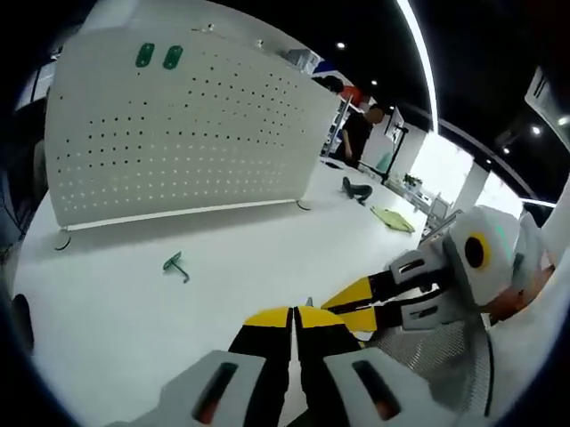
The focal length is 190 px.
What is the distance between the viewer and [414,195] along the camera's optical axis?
278.2cm

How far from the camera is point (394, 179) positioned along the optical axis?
3.087 meters

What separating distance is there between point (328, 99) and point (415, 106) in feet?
16.242

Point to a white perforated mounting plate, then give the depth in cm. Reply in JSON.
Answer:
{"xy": [178, 133], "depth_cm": 27.2}

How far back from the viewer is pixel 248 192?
0.476 m

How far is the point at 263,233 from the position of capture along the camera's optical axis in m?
0.422

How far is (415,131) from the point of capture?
4.250 meters

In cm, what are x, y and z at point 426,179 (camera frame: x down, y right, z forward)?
(-111.3, 391.2, 427.9)

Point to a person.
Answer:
[361,129]

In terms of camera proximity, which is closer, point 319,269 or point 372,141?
point 319,269

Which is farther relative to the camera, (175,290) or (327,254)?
(327,254)

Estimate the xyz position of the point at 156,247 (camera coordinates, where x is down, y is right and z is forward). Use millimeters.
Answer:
(52, -235, 269)

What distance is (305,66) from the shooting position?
6.985 ft

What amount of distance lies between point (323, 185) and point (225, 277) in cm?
74.6

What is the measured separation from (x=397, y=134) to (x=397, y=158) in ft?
11.459

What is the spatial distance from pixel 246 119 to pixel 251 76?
0.095 meters

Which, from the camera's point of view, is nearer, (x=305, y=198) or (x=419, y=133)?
(x=305, y=198)

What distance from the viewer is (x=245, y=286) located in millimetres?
284

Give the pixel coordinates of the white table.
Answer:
(134,311)

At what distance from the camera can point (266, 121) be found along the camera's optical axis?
382mm
